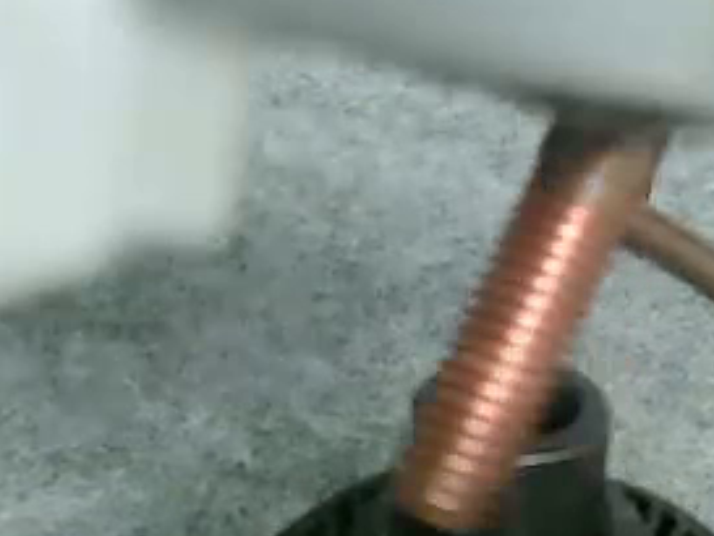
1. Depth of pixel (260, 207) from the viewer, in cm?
27.3 cm.
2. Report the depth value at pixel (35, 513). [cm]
21.8 cm.
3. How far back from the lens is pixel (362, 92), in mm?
305 mm.
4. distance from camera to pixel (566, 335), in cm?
8.9 cm.
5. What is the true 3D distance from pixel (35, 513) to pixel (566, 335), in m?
0.152 m.
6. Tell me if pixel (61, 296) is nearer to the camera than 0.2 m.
No.
